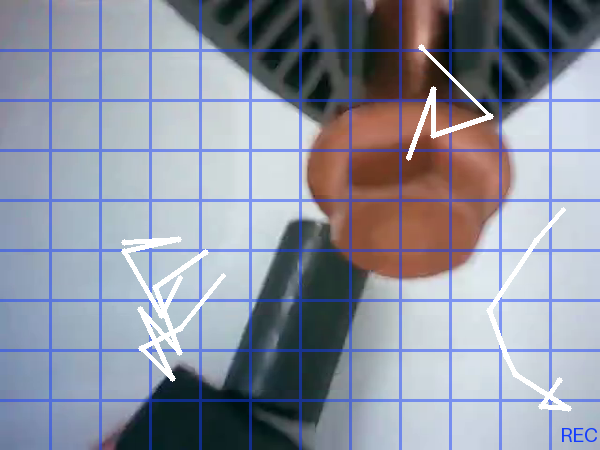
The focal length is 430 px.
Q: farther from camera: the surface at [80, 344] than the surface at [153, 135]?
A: yep
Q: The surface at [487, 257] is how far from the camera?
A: about 19.1 cm
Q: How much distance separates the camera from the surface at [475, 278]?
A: about 19.5 cm
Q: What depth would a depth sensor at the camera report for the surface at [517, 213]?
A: about 18.1 cm
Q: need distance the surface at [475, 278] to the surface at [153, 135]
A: about 15.4 cm
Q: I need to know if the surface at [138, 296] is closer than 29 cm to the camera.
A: yep
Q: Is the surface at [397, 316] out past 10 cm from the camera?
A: yep
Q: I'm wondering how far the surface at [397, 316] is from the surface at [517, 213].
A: about 7.0 cm
